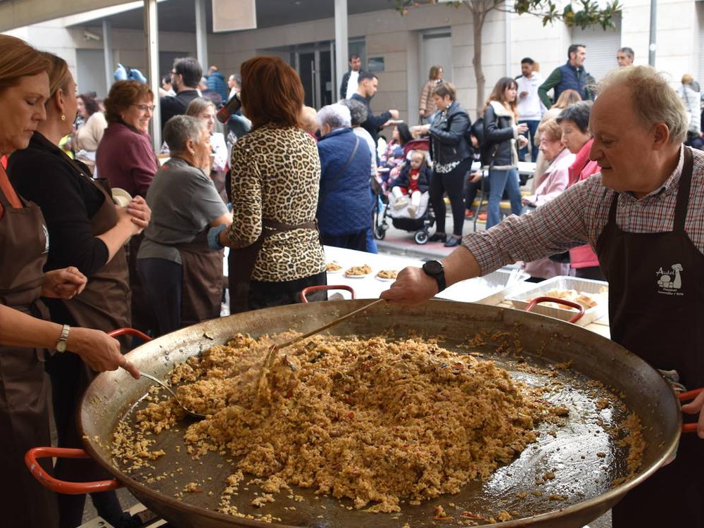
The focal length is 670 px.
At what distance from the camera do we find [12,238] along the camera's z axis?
6.22 ft

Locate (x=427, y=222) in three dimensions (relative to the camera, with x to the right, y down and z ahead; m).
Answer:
(0.99, -0.54, 8.81)

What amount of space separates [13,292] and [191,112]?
3.48 meters

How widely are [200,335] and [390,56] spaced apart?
1310 centimetres

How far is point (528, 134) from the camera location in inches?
380

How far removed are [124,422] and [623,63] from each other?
7242mm

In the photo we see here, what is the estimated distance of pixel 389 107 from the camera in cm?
1494

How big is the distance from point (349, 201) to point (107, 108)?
188 centimetres

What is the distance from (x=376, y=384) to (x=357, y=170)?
338cm

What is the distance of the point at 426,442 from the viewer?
1.55 meters

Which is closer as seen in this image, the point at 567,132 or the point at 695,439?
the point at 695,439

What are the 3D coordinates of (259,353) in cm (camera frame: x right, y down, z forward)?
(-28, 27, 202)

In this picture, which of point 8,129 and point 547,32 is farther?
point 547,32

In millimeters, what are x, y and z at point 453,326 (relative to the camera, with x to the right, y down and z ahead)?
(344, 212, 2310)

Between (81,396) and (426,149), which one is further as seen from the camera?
(426,149)

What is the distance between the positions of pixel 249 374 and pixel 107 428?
0.38m

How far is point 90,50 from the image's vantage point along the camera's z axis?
13.2 meters

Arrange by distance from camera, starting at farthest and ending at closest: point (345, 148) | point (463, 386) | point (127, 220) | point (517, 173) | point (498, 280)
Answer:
point (517, 173) > point (345, 148) > point (498, 280) > point (127, 220) > point (463, 386)

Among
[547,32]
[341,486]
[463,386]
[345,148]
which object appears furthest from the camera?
[547,32]

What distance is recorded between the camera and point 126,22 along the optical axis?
14463 mm

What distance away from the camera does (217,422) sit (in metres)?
1.68

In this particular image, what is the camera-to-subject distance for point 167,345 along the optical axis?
2052 millimetres

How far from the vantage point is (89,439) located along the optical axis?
4.78ft
